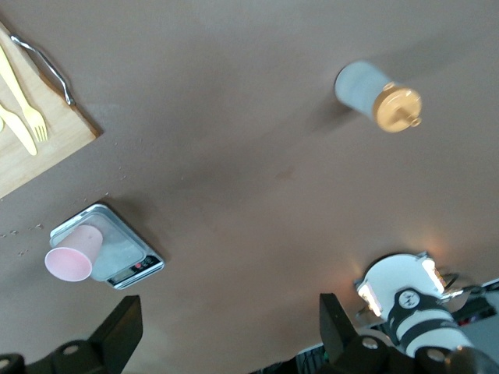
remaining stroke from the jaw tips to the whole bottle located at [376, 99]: 21.1 cm
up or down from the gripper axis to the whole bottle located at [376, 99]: Up
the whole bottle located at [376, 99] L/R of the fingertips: Right
